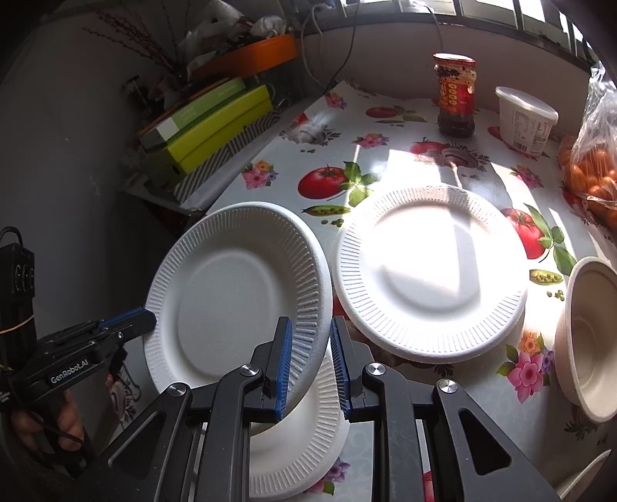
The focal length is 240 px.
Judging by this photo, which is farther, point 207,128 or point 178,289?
point 207,128

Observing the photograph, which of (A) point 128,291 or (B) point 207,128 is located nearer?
(B) point 207,128

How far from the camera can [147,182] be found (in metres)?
0.491

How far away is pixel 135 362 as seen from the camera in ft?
0.729

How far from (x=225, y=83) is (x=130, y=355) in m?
0.550

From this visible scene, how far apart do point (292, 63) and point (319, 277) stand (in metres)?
0.641

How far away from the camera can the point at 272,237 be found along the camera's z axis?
0.539 ft

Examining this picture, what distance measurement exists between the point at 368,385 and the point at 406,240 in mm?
157

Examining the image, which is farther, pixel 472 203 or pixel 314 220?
pixel 314 220

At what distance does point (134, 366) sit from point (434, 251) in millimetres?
360

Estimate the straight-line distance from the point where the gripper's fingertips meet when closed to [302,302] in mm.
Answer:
15

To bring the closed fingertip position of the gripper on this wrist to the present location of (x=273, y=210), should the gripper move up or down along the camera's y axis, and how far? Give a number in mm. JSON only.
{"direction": "up", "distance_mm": 73}

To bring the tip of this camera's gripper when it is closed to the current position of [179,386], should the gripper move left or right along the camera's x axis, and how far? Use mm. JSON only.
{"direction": "left", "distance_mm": 47}

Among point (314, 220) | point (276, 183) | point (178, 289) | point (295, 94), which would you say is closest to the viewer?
point (178, 289)

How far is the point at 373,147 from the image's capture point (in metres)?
0.317

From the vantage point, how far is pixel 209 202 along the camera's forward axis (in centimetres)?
39.3

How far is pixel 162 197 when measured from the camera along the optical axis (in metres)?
0.452

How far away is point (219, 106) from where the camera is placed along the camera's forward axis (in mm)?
395

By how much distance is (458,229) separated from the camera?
190 millimetres

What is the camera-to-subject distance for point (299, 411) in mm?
152

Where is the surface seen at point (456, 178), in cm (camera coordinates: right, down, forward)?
(18.1, -10.3, 23.6)

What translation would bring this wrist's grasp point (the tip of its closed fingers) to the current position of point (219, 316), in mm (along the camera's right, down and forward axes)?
(-66, 3, 34)

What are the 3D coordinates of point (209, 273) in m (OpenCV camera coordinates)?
(-0.081, 0.009, 0.185)

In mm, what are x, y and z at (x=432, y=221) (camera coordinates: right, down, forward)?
(119, -39, 203)

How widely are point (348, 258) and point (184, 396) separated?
0.163m

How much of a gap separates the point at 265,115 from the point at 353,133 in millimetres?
242

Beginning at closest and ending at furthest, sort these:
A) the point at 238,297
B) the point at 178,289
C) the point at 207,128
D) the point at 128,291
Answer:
the point at 238,297
the point at 178,289
the point at 207,128
the point at 128,291
